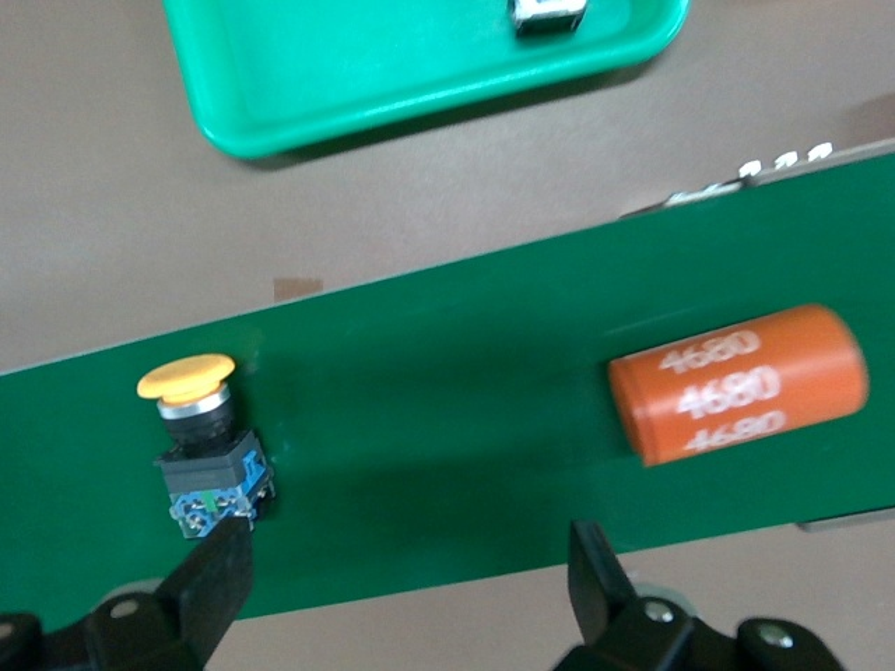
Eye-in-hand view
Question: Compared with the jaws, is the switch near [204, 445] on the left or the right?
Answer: left

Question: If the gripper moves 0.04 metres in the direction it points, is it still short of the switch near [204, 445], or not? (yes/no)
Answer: yes

